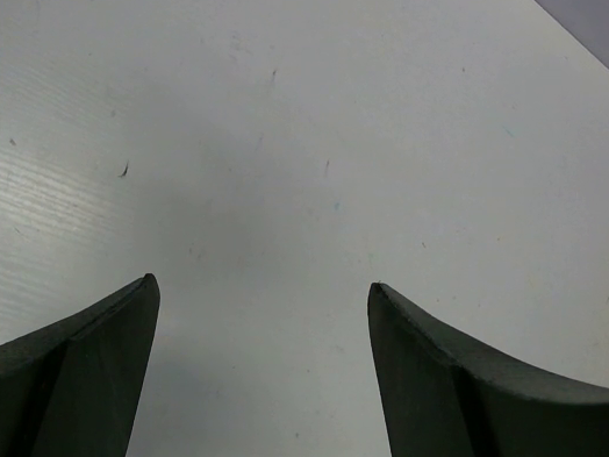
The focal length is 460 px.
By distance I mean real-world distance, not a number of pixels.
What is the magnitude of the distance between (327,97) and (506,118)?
23.4 cm

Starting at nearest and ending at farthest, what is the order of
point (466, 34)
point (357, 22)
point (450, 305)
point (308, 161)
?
point (308, 161) < point (357, 22) < point (450, 305) < point (466, 34)

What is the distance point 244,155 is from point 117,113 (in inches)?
3.81

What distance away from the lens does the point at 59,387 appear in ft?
0.268

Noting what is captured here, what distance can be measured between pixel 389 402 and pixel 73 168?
0.258 m

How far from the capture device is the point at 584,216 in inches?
22.64

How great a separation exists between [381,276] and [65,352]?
1.142 ft

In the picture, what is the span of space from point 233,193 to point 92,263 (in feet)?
0.369

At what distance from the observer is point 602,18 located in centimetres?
55.9

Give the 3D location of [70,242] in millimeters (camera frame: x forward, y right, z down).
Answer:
(287, -153, 9)

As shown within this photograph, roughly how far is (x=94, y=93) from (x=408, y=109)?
280 millimetres

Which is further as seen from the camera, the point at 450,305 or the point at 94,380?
the point at 450,305

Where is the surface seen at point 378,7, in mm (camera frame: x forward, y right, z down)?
(432, 69, -207)

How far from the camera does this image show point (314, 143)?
386 mm

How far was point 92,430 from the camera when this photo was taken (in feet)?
0.316

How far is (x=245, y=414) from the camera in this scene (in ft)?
1.114

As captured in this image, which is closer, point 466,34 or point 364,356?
point 364,356

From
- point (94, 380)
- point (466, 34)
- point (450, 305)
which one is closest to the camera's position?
point (94, 380)

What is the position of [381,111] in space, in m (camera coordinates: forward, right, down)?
(0.426, 0.071, -0.108)

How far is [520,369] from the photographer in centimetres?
8.1

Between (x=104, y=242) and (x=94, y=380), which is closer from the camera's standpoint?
(x=94, y=380)

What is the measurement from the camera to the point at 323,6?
40.2 cm

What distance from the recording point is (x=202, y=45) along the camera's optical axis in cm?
34.3
